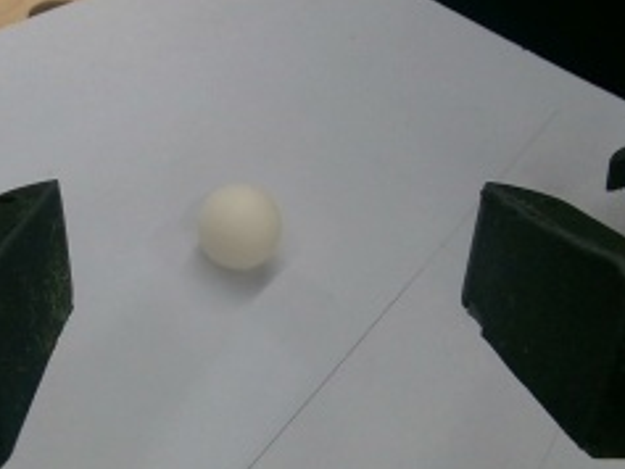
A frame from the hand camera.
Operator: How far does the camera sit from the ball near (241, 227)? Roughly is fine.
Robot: 10 inches
